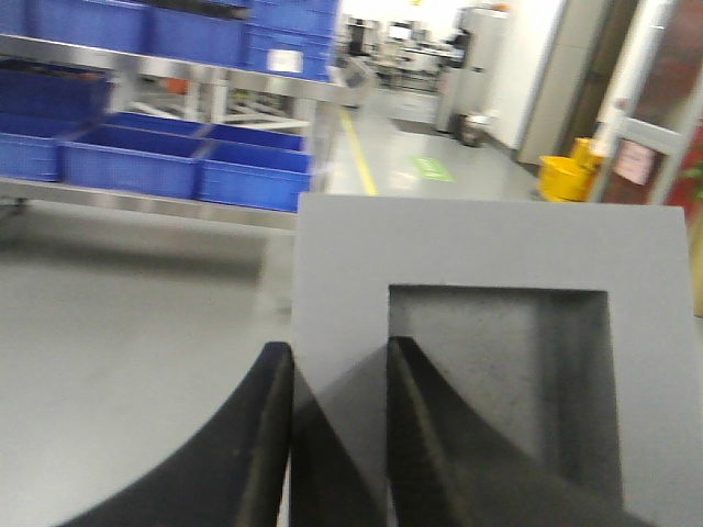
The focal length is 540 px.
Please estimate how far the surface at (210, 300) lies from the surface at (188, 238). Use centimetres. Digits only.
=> 61.3
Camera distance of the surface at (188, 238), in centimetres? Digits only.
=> 266.2
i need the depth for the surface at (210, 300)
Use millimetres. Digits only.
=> 2149
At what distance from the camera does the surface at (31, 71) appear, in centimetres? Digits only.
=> 218.8
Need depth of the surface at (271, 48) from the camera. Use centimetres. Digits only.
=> 200.3
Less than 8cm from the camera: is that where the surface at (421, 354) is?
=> No.
